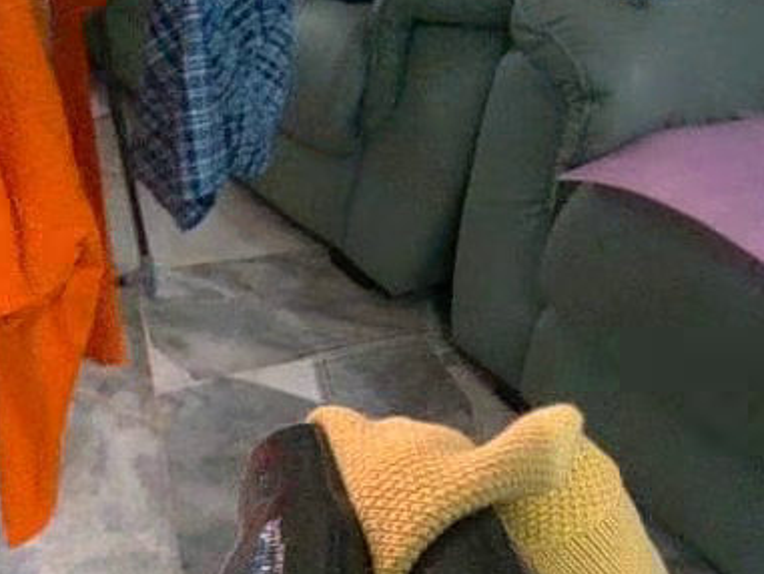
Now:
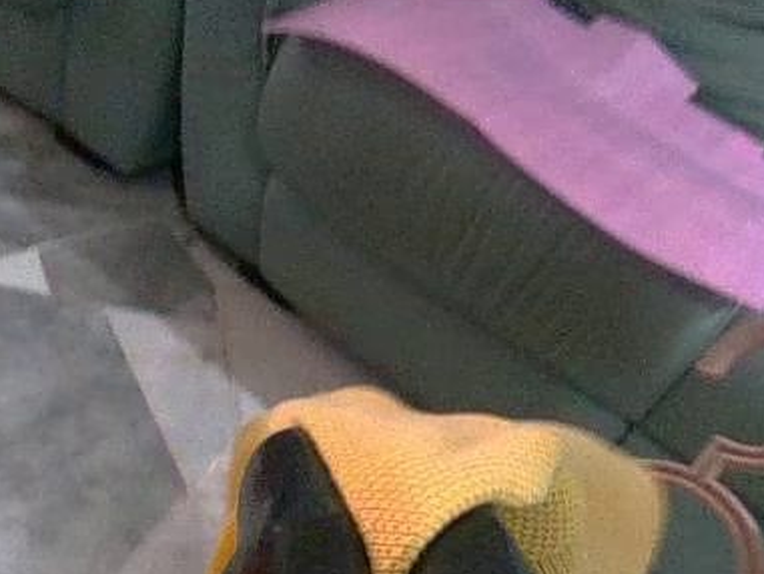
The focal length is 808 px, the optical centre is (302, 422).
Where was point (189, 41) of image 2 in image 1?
[475, 182]
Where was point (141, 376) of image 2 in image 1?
hidden
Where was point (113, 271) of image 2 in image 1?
[379, 385]
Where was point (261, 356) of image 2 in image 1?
hidden
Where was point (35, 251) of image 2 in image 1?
[309, 361]
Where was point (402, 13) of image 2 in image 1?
[698, 164]
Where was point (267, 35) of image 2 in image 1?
[558, 182]
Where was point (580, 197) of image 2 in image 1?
out of view
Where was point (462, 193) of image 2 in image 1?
[757, 339]
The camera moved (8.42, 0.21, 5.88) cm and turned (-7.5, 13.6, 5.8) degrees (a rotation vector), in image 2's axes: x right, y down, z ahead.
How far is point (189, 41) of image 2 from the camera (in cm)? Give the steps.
In image 1: (475, 182)
Lens distortion: small
Without the rotation = (475, 182) rotated by (7.5, -13.6, -5.8) degrees = (253, 60)
Shift in x = 253 − 189 = 64 px
Pixels from centre = 253 − 302 = -49 px
Depth = (focal length × move right − pixels from centre × move ahead) ÷ shift = (808 × 8.42 − (-49) × 5.88) ÷ 64 = (6803.36 − (-288.12)) ÷ 64 = 7091.48 ÷ 64 = 110.8 cm
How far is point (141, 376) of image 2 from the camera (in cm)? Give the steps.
In image 1: hidden, so can't triangulate
Estimated depth ≈ 107.0 cm
